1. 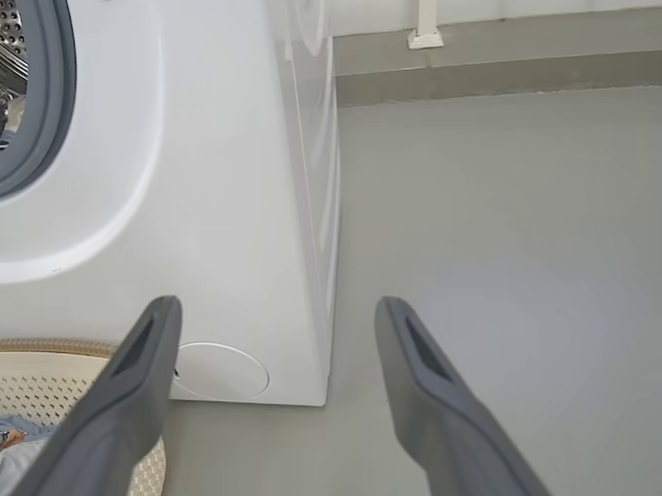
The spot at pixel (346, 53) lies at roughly 106.0 centimeters from the camera.
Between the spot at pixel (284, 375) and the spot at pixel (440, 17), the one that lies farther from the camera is the spot at pixel (440, 17).
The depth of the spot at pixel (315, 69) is 44.6 centimeters.
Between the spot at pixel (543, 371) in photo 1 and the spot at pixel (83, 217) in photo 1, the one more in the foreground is the spot at pixel (83, 217) in photo 1.
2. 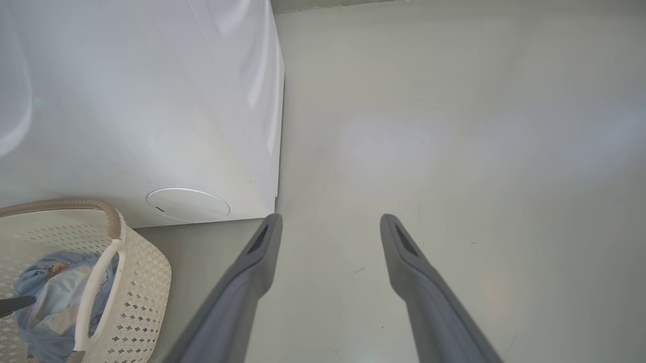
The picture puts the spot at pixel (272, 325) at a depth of 31.0 centimeters.
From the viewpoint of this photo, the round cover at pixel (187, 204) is 33.0 centimeters away.
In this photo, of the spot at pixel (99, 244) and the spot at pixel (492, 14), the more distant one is the spot at pixel (492, 14).
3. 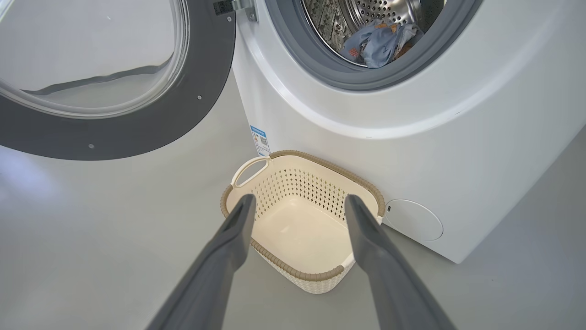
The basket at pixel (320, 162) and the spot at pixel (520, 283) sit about 41.6 centimeters from each other.
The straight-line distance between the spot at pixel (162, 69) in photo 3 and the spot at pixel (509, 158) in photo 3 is 49.9 centimeters.
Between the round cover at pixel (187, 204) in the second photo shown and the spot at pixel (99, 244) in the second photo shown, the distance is 17.0 centimeters.
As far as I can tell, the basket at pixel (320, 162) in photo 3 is 47.0 centimeters from the camera.
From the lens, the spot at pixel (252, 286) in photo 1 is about 38.9 centimeters away.
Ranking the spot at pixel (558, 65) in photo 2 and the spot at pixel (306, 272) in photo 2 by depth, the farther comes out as the spot at pixel (558, 65) in photo 2.
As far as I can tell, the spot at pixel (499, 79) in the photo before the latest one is 52.3 centimeters from the camera.
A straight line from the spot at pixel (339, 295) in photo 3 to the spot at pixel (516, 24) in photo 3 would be 43.5 centimeters long.
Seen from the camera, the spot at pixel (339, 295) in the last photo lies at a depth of 39.8 centimeters.
